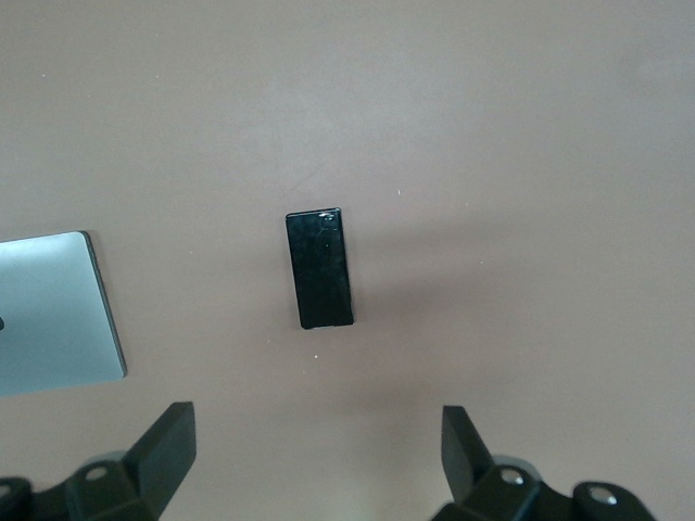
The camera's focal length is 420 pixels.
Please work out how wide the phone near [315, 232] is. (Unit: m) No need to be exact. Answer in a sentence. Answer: The width of the phone near [315, 232] is 0.07 m.
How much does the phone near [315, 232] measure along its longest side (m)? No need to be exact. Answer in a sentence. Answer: The overall length of the phone near [315, 232] works out to 0.16 m.
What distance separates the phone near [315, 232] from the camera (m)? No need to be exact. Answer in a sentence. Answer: The distance from the camera to the phone near [315, 232] is 0.55 m.
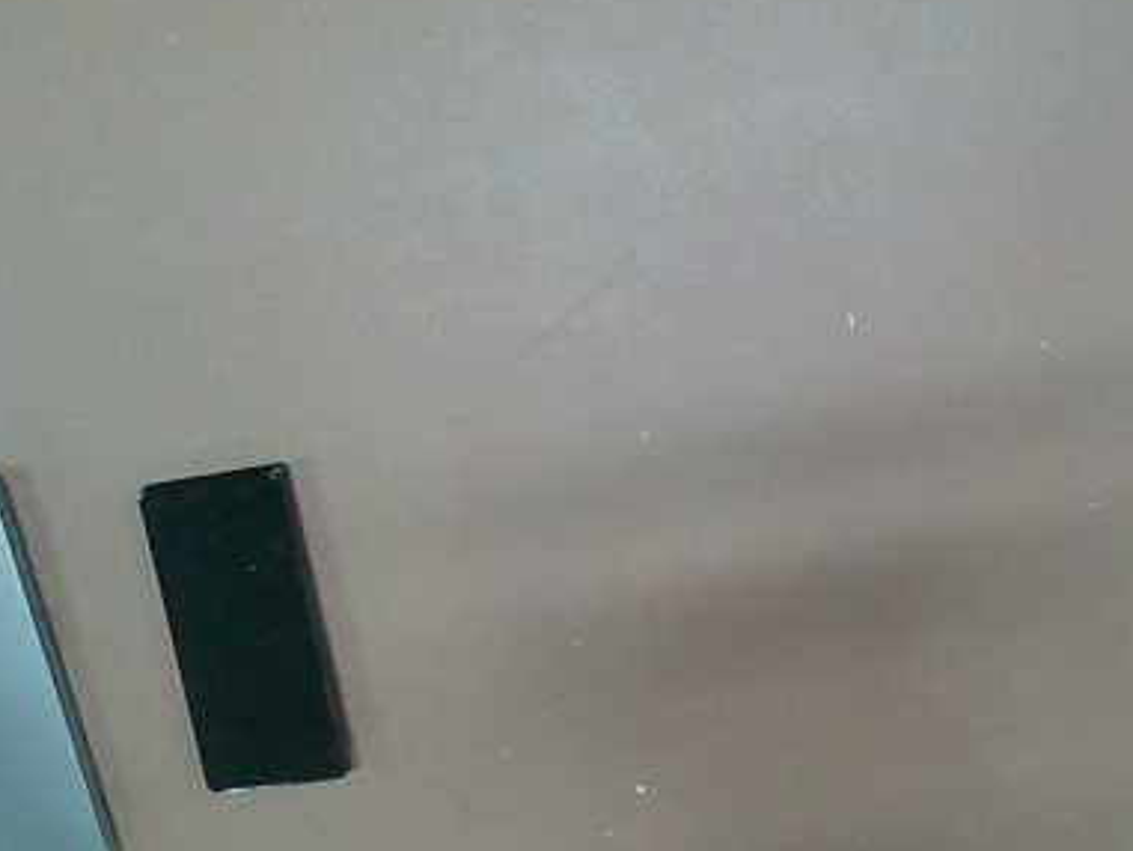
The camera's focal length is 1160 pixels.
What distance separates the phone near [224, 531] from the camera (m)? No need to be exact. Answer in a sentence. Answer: The distance from the camera to the phone near [224, 531] is 0.55 m.
